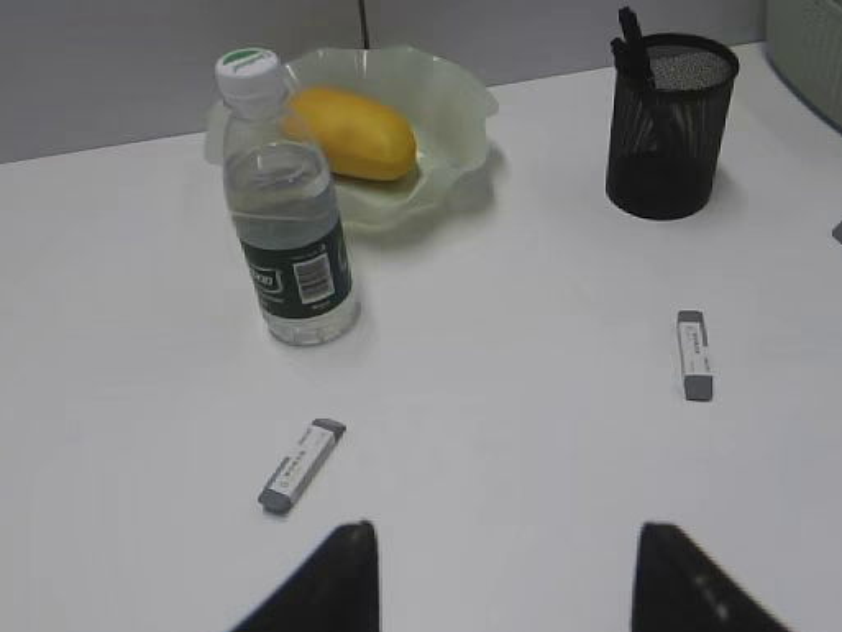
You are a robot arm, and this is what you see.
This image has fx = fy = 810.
1. On a round trip from its current spot to the bottle seen at <276, 176> and back, does the gripper's outbound leg head left in the camera view?
yes
2. In which direction, leftward or rightward from the camera, would a sideways sweep of the eraser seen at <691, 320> bring it into contact with the bottle seen at <276, 176>?
leftward
3. Suppose you stand behind the camera facing the same way. Which shoulder, right or left, is the eraser closer to?
right
